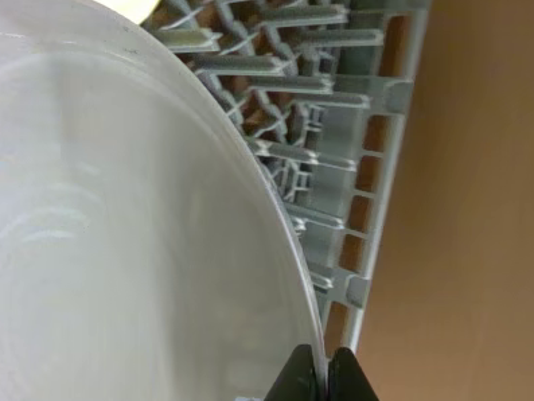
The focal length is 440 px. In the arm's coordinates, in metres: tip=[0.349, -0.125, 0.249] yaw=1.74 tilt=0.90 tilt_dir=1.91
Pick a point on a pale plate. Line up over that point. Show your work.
Pale plate: at (101, 310)
Spot straight below the gripper: (147, 280)
Error right in the image ~ -0.012 m
Error up in the image ~ -0.009 m
Image right, in the arm's axes = (cos(yaw), sin(yaw)) = (cos(1.74), sin(1.74)) = (-0.168, 0.986)
Image up, in the arm's axes = (-sin(yaw), cos(yaw)) = (-0.986, -0.168)
Move = error right * image right + error up * image up = -0.012 * (-0.168, 0.986) + (-0.009) * (-0.986, -0.168) = (0.011, -0.010) m
Target = tip + move = (0.349, -0.125) + (0.011, -0.010) = (0.360, -0.135) m
Length of the move = sqrt(0.011**2 + (-0.010)**2) = 0.015 m
Lined up to begin with (within 0.02 m)? 0.015 < 0.02, so yes
